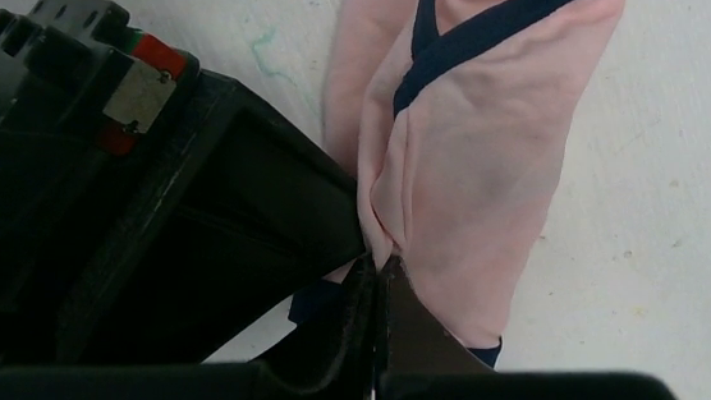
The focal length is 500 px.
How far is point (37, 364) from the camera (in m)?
0.077
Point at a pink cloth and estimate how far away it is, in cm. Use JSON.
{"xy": [458, 171], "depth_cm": 16.6}
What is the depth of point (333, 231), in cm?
13.2
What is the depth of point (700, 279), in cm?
19.8
